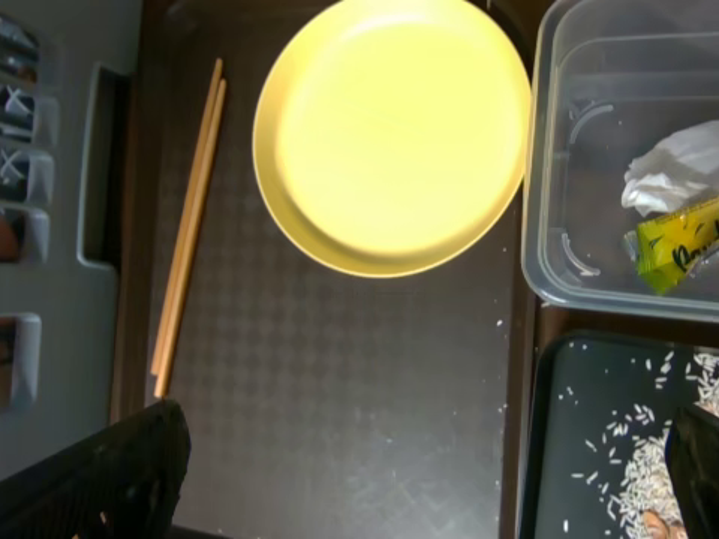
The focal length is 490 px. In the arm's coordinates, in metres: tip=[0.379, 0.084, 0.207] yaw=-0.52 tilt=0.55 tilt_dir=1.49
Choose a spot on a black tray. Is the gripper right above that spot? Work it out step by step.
Black tray: at (610, 382)
Going straight down, the gripper lands at: (509, 345)
Error right in the picture ≈ 0.059 m
Error up in the picture ≈ -0.020 m
Picture right, in the arm's axes = (cos(yaw), sin(yaw)) = (cos(-0.52), sin(-0.52)) = (0.868, -0.497)
Picture up, in the arm's axes = (-sin(yaw), cos(yaw)) = (0.497, 0.868)
Move = error right * picture right + error up * picture up = 0.059 * (0.868, -0.497) + (-0.020) * (0.497, 0.868) = (0.041, -0.047) m
Target = tip + move = (0.379, 0.084) + (0.041, -0.047) = (0.420, 0.037) m
Length of the move = sqrt(0.041^2 + (-0.047)^2) = 0.062 m
Lined up (within 0.02 m)? 0.062 >= 0.02, so no
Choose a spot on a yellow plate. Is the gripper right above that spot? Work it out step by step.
Yellow plate: at (390, 129)
Going straight down, the gripper lands at: (509, 345)
Error right in the picture ≈ -0.077 m
Error up in the picture ≈ 0.141 m
Picture right, in the arm's axes = (cos(yaw), sin(yaw)) = (cos(-0.52), sin(-0.52)) = (0.868, -0.497)
Picture up, in the arm's axes = (-sin(yaw), cos(yaw)) = (0.497, 0.868)
Move = error right * picture right + error up * picture up = -0.077 * (0.868, -0.497) + 0.141 * (0.497, 0.868) = (0.003, 0.161) m
Target = tip + move = (0.379, 0.084) + (0.003, 0.161) = (0.382, 0.245) m
Length of the move = sqrt(0.003^2 + 0.161^2) = 0.161 m
Lined up (within 0.02 m)? 0.161 >= 0.02, so no
